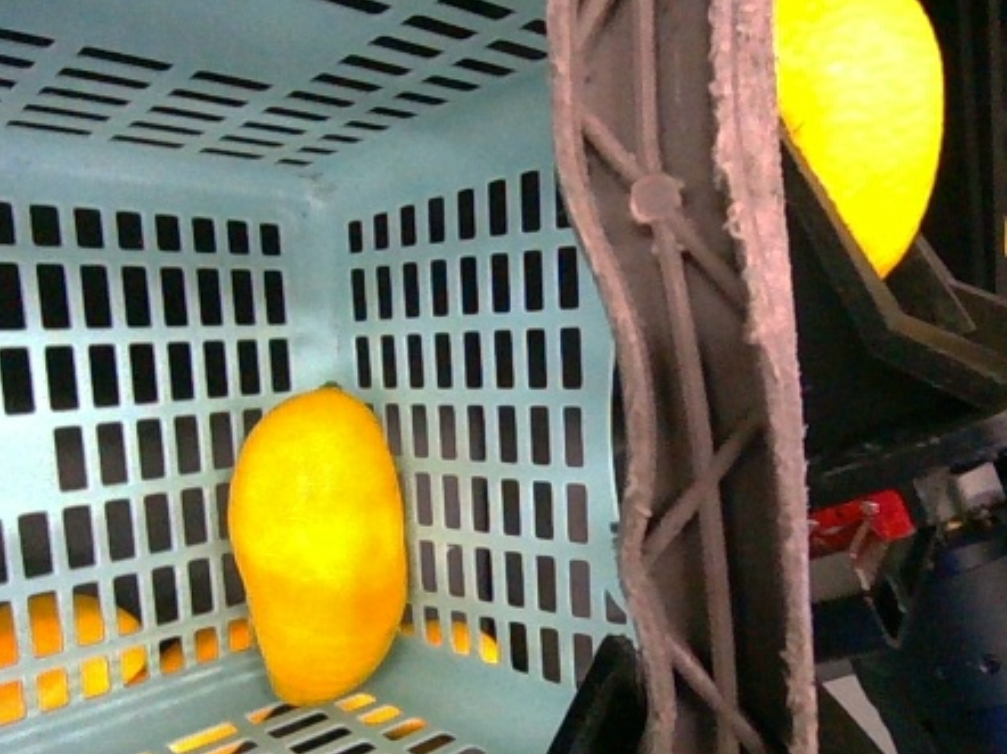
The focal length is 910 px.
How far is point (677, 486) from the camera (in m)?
0.074
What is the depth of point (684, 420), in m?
0.074
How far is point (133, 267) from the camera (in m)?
0.303
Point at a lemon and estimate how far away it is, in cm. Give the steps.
Position in the image: (317, 547)
Endpoints: (287, 400), (359, 687)
Apparent size = sqrt((359 - 287)^2 + (687 - 400)^2) = 296 px
Physical size ≈ 10.9 cm
Distance from the camera = focal length * physical size / apparent size = 910 * 10.9 / 296 = 33.5 cm
